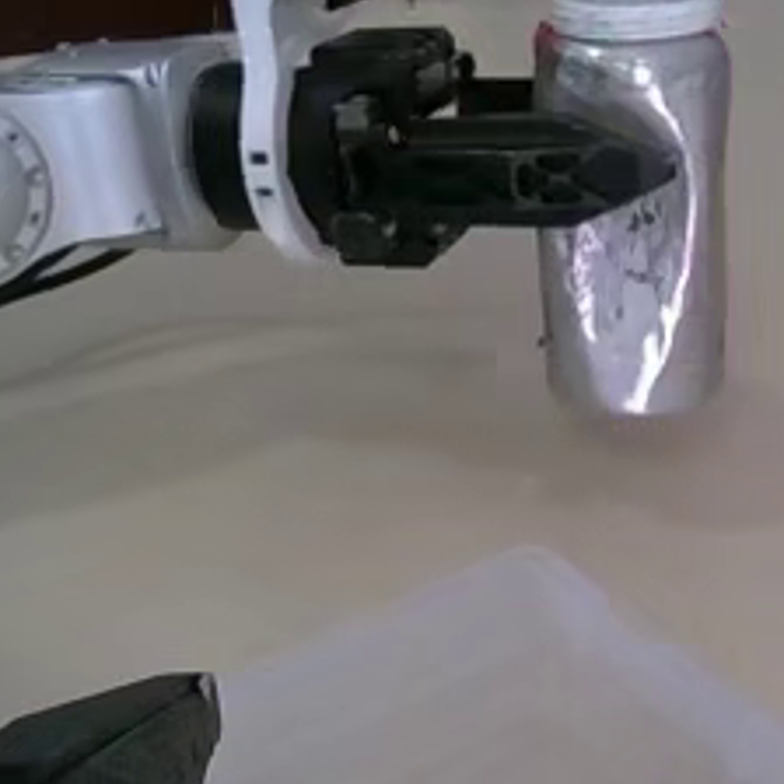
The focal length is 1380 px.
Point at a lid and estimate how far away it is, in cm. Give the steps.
Location: (589, 12)
Opposite edges: (551, 14), (719, 14)
Apparent span = 719 - 551 = 168 px
Physical span ≈ 4.3 cm
Distance = focal length * physical span / apparent span = 1380 * 4.3 / 168 = 35.3 cm
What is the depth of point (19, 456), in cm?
42.9
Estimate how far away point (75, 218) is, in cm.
38.2
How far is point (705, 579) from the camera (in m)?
0.387
